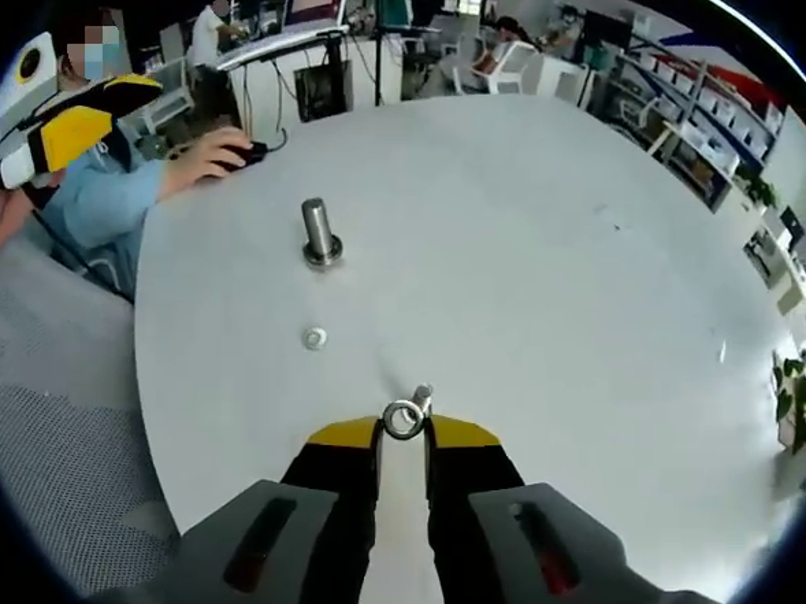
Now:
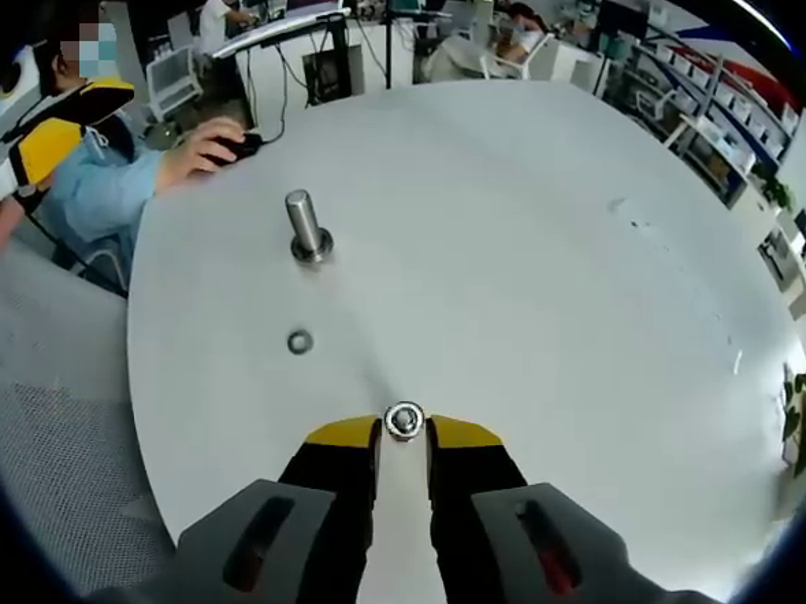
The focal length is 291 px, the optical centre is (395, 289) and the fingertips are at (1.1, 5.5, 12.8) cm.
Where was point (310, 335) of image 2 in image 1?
[323, 334]
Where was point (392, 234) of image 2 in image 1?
[397, 240]
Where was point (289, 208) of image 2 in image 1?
[305, 215]
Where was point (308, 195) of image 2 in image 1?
[323, 202]
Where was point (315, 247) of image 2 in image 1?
[326, 251]
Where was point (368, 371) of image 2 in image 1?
[380, 367]
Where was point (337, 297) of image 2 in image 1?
[348, 299]
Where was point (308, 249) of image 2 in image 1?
[320, 254]
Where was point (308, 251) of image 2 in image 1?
[320, 255]
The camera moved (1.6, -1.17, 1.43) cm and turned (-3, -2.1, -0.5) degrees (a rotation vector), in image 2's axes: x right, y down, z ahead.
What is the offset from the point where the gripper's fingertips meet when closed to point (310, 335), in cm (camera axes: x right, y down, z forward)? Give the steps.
Match in image 1: (323, 334)
Lens distortion: too large to triangulate
Depth by eye ≈ 21.0 cm
Right of the camera ≈ -6.4 cm
Down from the camera ≈ 3.4 cm
Offset = (right, down, depth) − fingertips = (-6.4, 3.4, 21.0) − (1.1, 5.5, 12.8) = (-7.5, -2.1, 8.2) cm
Between the fingers? no
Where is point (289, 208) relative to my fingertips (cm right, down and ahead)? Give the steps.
Match in image 1: (305, 215)
Lens distortion: too large to triangulate
Depth by eye ≈ 19.3 cm
Right of the camera ≈ -7.6 cm
Down from the camera ≈ -5.8 cm
Offset = (right, down, depth) − fingertips = (-7.6, -5.8, 19.3) − (1.1, 5.5, 12.8) = (-8.7, -11.3, 6.5) cm
Between the fingers? no
